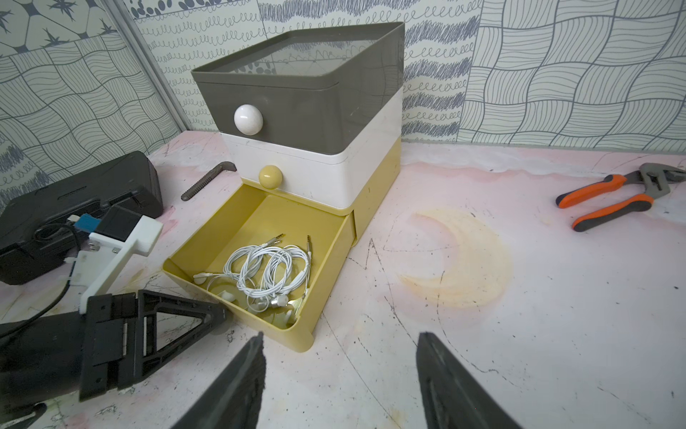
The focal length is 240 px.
Prompt: The yellowish knob near (270, 173) is fixed. To meet it, should the top dark grey tier go farther from the camera or closer to the camera? Reply with one of those two words.
Response: Farther.

Prompt: To get the top dark grey tier to the yellowish knob near (270, 173), which way does it have to go in the frame: down or up?
Response: Down.

Prompt: Is the white knob near (248, 121) small enough across to fit between gripper fingers set to 6 centimeters?
Response: Yes.

Prompt: So if the top dark grey tier near (320, 78) were to go to where the white knob near (248, 121) is, what's that move in the camera's left/right, up/down and forward/back? (in centimeters)
Response: Left by 7.8 centimeters, down by 1.6 centimeters and forward by 5.0 centimeters.

